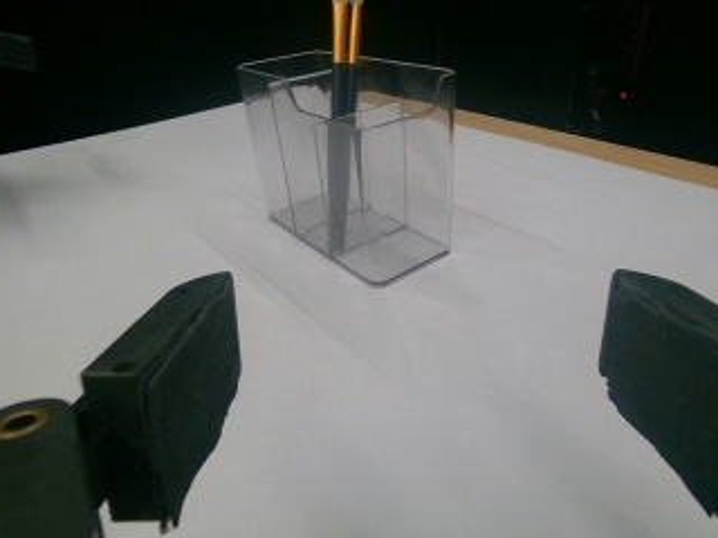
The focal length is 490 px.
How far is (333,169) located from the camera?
0.245 m

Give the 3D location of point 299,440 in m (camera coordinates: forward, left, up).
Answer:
(0.183, 0.022, -0.064)

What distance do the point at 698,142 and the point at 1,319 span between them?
6.158 ft

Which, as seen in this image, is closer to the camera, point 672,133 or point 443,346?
point 443,346

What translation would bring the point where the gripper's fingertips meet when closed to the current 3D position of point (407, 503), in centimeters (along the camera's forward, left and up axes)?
(4.6, -0.3, -7.0)

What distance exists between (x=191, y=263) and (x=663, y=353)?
0.900ft

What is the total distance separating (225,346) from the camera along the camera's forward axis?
0.287 feet

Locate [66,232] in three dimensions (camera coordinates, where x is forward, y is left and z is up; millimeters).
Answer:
(356, 210, 27)

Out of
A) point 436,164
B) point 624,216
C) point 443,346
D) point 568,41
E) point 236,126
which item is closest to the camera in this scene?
point 443,346

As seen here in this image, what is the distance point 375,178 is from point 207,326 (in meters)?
0.162

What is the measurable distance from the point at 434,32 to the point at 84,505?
5.475ft

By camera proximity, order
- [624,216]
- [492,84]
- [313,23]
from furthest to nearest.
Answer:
1. [492,84]
2. [313,23]
3. [624,216]

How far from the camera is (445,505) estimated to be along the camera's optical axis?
0.155 m

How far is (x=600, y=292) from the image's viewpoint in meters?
0.244

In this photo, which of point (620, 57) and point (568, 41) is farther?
point (620, 57)

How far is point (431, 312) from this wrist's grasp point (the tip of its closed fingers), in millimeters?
132

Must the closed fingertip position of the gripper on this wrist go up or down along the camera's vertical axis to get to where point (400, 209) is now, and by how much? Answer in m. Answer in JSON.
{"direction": "up", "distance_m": 0.037}

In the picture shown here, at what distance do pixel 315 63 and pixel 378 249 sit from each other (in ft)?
0.468

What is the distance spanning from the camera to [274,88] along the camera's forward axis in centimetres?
26.0

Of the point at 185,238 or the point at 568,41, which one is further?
the point at 568,41

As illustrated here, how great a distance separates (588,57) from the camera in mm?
1709

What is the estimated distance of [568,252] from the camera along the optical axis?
0.277 metres

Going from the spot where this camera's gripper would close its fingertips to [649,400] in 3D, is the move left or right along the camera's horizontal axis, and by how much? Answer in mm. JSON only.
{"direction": "right", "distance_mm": 36}

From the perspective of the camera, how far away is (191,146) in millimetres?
505

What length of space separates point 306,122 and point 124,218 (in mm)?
196

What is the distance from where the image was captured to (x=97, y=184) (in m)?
0.435

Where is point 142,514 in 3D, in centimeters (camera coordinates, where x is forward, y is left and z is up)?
(6.7, 2.9, -3.3)
